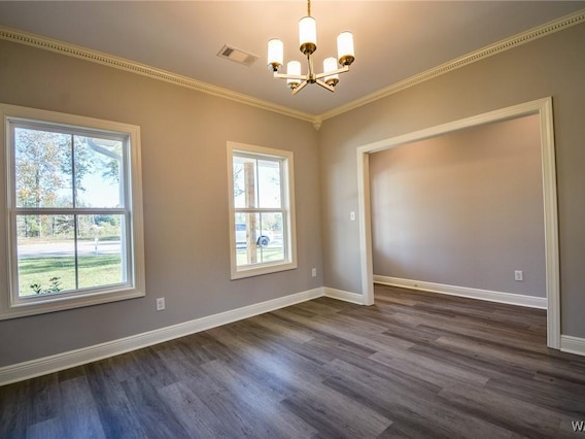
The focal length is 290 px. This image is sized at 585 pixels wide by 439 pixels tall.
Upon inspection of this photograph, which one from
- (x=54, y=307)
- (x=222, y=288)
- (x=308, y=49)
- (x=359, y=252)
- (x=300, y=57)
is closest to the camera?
(x=308, y=49)

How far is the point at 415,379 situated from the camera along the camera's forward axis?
2.11 m

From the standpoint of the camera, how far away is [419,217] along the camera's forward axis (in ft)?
15.6

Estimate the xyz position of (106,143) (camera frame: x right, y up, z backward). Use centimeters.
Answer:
(-180, 73, -277)

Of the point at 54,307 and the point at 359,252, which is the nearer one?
the point at 54,307

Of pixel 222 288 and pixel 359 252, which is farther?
pixel 359 252

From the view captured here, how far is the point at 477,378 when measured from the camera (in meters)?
2.10

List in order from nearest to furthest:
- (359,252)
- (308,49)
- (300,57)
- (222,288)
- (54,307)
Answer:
(308,49) → (54,307) → (300,57) → (222,288) → (359,252)

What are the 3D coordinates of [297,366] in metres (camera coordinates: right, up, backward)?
(0.04, -1.21, -2.37)

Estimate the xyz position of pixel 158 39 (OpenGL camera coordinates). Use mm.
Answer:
(-1168, 1560, -2483)

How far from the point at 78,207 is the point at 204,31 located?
190 centimetres

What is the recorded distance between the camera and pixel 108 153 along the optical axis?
2.77 meters

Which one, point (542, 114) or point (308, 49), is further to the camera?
point (542, 114)

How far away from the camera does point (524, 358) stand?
2360mm

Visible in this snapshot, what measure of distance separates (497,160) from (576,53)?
1.73 metres

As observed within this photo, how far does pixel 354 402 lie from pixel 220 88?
133 inches

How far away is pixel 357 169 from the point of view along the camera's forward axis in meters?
4.02

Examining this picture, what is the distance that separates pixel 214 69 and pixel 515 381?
12.2ft

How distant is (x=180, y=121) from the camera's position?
123 inches

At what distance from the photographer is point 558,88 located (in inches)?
96.7

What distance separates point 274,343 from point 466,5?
3286mm

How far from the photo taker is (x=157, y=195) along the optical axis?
9.62 ft

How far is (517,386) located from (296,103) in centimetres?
369
